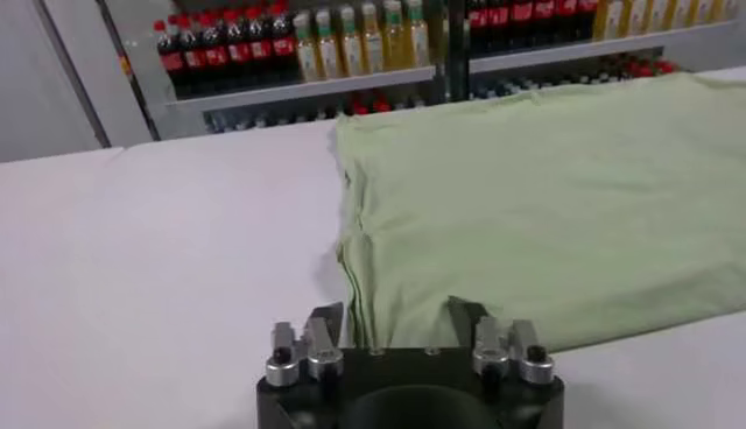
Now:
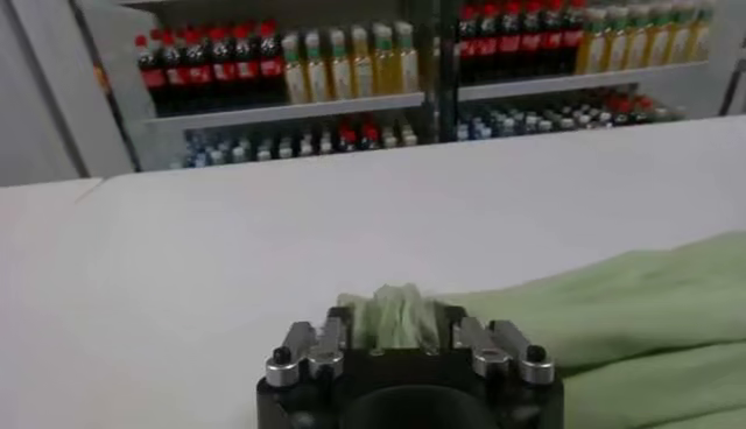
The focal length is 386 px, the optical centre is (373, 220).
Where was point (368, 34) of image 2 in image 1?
[378, 9]
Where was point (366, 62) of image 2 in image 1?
[376, 37]
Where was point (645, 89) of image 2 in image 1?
[668, 54]
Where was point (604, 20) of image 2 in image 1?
out of view
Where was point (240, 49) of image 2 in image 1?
[253, 29]
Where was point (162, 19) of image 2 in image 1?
[179, 4]
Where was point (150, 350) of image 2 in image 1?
[163, 280]
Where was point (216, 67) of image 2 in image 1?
[230, 48]
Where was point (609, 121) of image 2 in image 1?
hidden
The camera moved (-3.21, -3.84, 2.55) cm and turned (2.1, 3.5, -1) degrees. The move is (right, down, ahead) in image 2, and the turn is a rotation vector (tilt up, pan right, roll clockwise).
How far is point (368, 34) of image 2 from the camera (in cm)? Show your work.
In image 1: (378, 9)
Lens distortion: small
Corrected for the turn = (378, 9) rotated by (-2.1, -3.5, 1) degrees = (358, 27)
Shift in x = 358 - 368 = -10 px
Pixels from centre = 358 - 373 = -15 px
Depth = (focal length * move right - pixels from centre * move ahead) / shift = (386 * (-3.21) - (-15) * 2.55) / (-10) = (-1239.06 - (-38.25)) / (-10) = -1200.81 / (-10) = 120.1 cm
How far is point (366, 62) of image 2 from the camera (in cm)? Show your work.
In image 1: (376, 37)
Lens distortion: small
Corrected for the turn = (376, 37) rotated by (-2.1, -3.5, 1) degrees = (356, 54)
Shift in x = 356 - 366 = -10 px
Pixels from centre = 356 - 373 = -17 px
Depth = (focal length * move right - pixels from centre * move ahead) / shift = (386 * (-3.21) - (-17) * 2.55) / (-10) = (-1239.06 - (-43.35)) / (-10) = -1195.71 / (-10) = 119.6 cm
